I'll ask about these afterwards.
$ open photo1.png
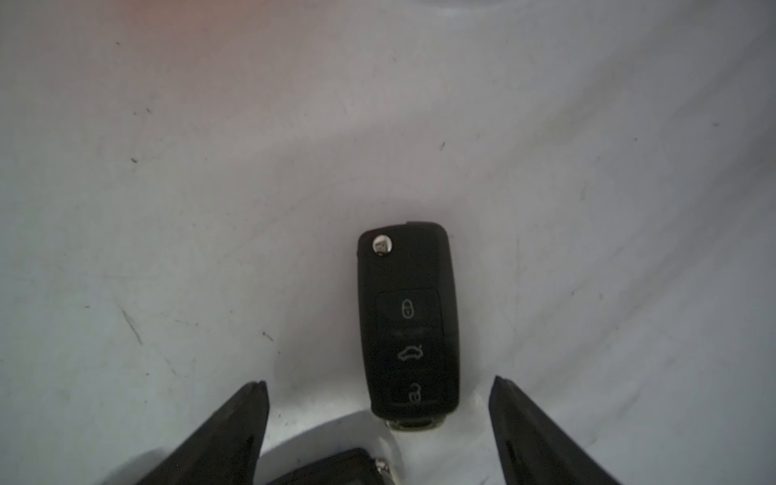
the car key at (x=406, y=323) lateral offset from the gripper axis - right 9 millimetres
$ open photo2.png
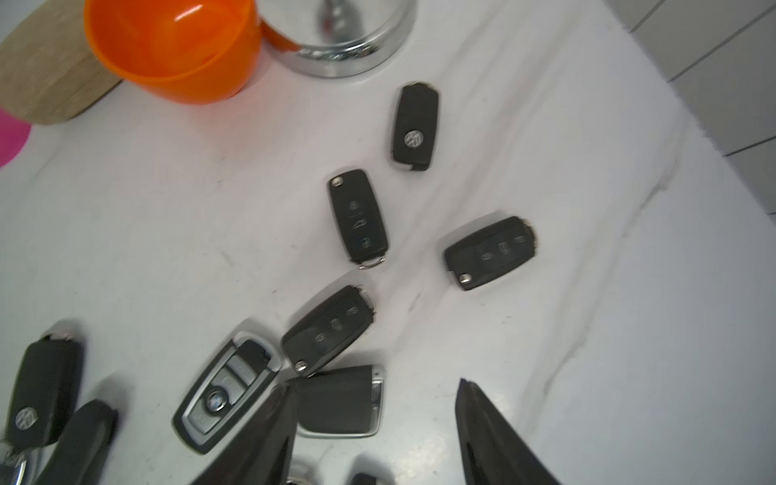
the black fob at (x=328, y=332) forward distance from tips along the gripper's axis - 78 millimetres
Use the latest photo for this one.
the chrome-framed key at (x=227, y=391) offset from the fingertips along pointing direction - 57 millimetres
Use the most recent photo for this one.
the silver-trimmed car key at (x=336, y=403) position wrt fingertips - left 28 millimetres, then down 82 millimetres, then forward 54 millimetres
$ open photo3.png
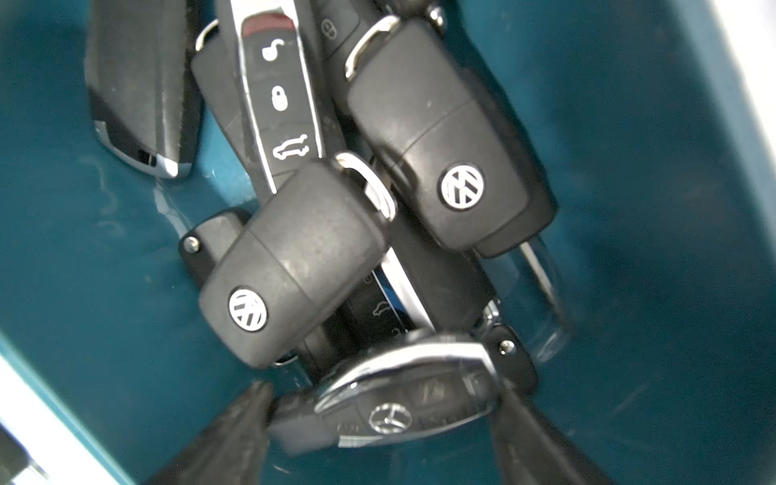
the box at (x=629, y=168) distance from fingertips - 103 millimetres
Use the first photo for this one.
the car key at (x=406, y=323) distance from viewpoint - 90 millimetres
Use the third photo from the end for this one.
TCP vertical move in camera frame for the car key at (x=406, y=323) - up
